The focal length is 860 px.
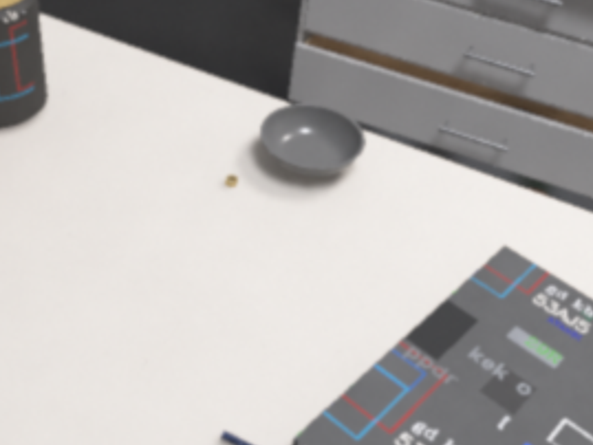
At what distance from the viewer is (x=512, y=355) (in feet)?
1.854

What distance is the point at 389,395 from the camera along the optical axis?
0.530 metres

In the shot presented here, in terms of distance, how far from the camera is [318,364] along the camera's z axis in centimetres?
55.7

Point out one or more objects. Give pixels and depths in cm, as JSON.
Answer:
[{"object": "book", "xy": [505, 432], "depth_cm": 52.0}, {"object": "bowl", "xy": [311, 139], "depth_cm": 72.6}]

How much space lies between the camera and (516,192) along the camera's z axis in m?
0.711

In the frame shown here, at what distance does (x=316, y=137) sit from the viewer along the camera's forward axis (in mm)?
728
